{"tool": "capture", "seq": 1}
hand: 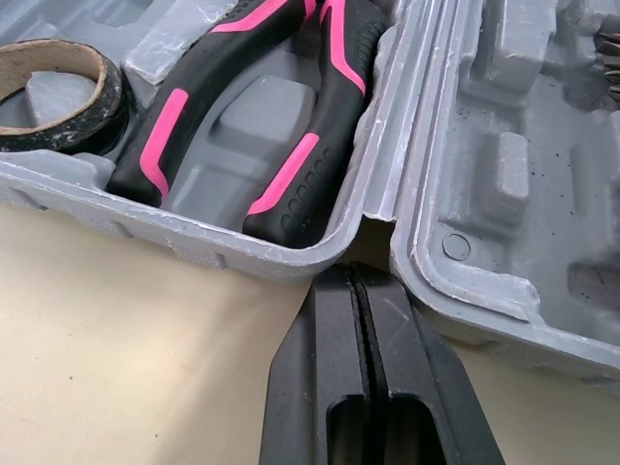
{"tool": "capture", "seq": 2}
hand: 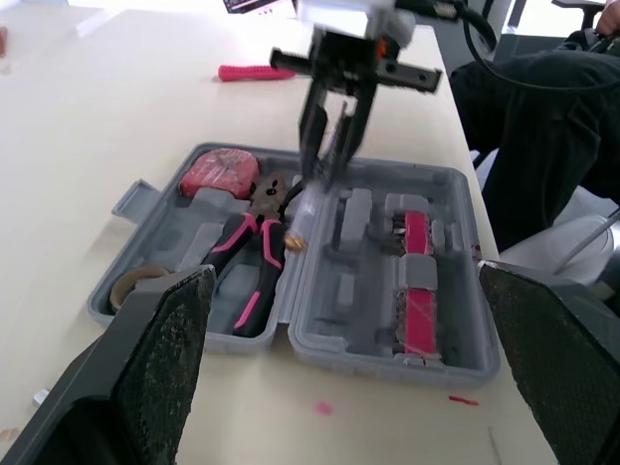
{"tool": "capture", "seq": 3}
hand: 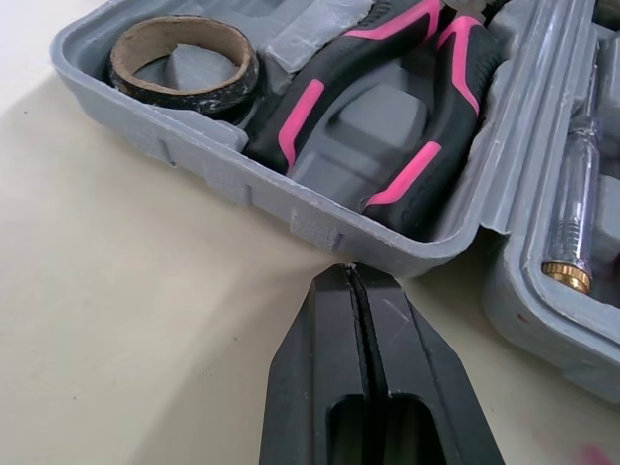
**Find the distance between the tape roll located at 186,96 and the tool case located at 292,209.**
4cm

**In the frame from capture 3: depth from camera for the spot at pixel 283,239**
11cm

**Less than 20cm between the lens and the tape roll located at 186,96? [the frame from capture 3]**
Yes

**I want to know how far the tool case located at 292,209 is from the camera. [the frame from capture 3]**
9cm

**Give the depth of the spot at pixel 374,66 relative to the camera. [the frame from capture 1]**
12cm

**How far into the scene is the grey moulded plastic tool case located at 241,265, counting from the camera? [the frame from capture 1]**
9cm

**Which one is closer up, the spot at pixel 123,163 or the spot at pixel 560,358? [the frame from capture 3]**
The spot at pixel 560,358

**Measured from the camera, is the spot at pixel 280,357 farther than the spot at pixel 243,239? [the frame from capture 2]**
No

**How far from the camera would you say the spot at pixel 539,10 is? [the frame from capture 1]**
14cm

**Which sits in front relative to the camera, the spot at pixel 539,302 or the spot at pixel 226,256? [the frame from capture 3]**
The spot at pixel 539,302

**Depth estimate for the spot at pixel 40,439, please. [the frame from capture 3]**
8cm

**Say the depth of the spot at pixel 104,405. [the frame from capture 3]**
8cm

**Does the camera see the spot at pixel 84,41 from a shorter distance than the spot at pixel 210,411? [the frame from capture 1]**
No

